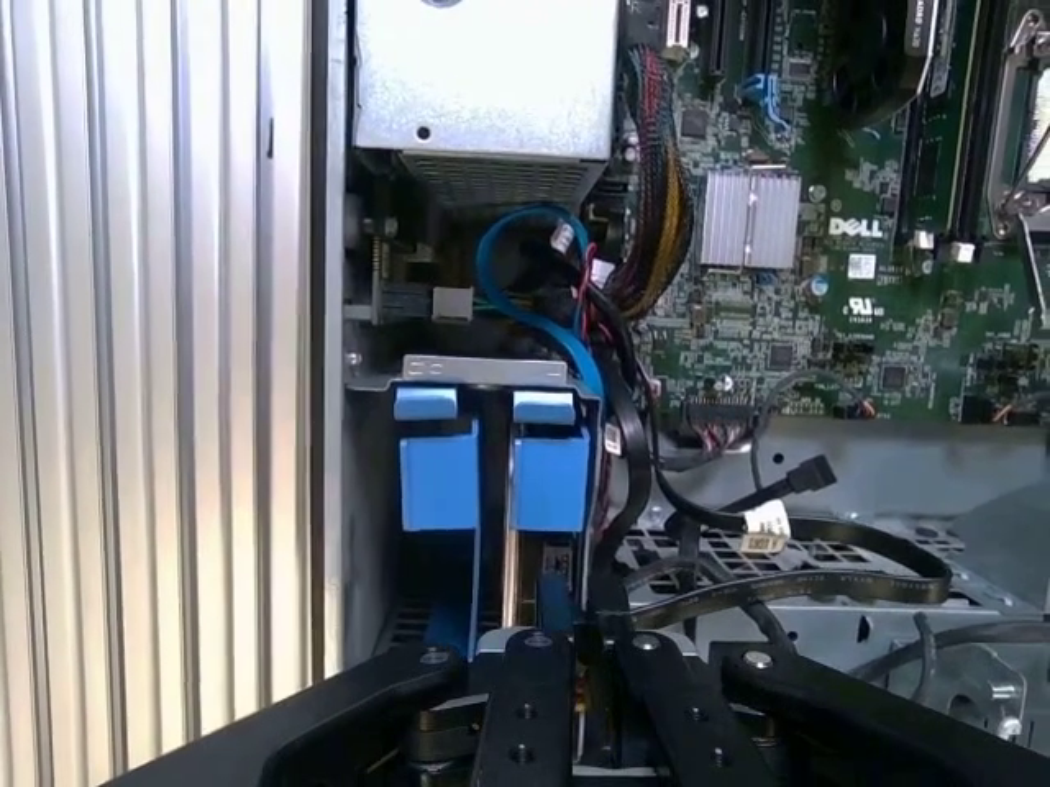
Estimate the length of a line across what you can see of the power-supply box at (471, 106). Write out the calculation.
Physical size ≈ 6.2 cm
Edges: (356, 106), (612, 106)
Apparent size = 612 − 356 = 256 px
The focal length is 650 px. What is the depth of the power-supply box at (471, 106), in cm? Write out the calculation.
Depth = focal length × physical size / apparent size = 650 × 6.2 / 256 = 15.7 cm
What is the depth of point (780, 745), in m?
0.098
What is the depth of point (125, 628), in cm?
34.3
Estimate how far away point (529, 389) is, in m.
0.176
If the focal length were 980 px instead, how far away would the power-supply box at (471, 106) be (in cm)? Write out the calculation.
Depth = focal length × physical size / apparent size = 980 × 6.2 / 256 = 23.7 cm
